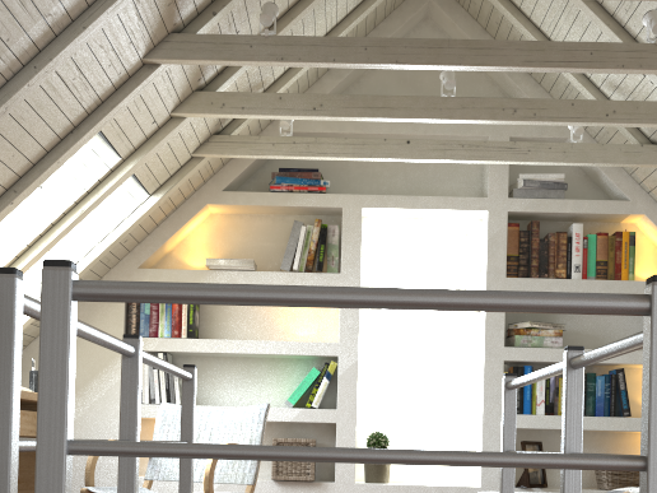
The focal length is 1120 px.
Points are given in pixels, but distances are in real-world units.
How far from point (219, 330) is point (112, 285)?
4.41 m

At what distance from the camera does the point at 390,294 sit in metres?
1.20

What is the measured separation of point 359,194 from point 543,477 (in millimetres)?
1662

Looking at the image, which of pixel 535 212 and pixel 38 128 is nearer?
pixel 38 128

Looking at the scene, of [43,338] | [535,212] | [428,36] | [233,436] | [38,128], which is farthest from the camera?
[428,36]

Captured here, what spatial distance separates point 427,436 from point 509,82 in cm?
178

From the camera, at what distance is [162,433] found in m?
4.49

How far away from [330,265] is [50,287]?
4268 mm

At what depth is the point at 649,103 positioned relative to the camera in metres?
4.37

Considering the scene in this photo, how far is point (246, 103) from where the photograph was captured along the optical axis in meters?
4.39

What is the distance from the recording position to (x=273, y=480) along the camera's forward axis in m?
5.26

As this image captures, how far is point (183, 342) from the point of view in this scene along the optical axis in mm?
5374

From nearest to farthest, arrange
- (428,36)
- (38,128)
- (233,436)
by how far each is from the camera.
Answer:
1. (38,128)
2. (233,436)
3. (428,36)

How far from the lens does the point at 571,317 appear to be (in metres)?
5.58

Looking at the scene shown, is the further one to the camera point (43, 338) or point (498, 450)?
point (498, 450)

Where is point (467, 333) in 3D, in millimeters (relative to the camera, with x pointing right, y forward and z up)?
(699, 5620, -433)

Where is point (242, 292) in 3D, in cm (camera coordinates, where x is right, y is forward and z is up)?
(-9, 120, -5)

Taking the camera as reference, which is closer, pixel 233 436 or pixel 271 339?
pixel 233 436

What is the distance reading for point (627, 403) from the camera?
533 cm

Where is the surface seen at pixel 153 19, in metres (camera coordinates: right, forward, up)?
(-0.54, 3.64, 0.69)

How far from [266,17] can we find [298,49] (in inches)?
6.1

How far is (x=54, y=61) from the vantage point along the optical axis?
3.24 m

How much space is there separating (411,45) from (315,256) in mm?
1878
